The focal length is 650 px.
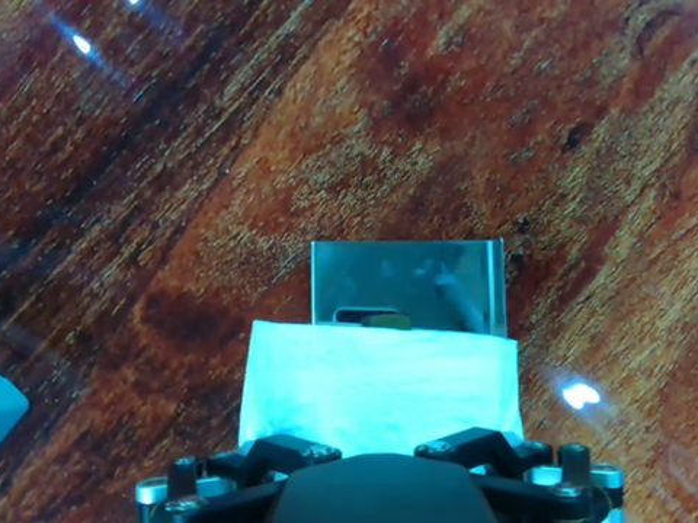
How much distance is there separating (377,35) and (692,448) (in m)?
0.277

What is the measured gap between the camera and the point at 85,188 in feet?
1.180

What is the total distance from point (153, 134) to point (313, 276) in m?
0.116

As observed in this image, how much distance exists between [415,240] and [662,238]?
0.436ft

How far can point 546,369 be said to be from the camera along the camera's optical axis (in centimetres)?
34.3

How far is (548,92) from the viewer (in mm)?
355

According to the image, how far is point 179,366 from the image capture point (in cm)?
35.0

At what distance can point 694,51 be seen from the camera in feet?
1.160

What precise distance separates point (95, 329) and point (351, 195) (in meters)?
0.152

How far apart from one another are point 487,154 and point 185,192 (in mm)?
164

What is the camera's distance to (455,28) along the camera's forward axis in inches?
14.17

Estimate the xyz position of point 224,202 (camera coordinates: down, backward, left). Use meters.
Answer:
(-0.031, -0.356, 0.066)

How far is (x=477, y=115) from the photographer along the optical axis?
0.355 m

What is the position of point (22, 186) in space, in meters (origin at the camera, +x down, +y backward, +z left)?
(-0.040, -0.361, 0.174)

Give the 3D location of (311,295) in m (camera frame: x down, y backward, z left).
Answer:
(0.018, -0.349, 0.020)

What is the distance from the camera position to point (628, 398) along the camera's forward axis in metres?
0.340

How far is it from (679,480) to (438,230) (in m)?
0.182

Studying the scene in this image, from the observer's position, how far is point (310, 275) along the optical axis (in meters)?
0.351
